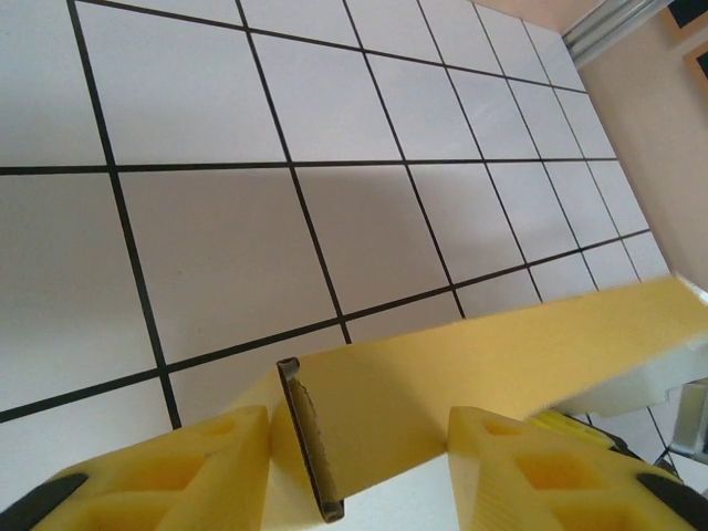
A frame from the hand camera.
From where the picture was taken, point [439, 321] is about 29.7 cm away.
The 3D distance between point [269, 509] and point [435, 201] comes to 27.4 cm.
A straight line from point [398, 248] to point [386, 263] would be 1.8 cm long.
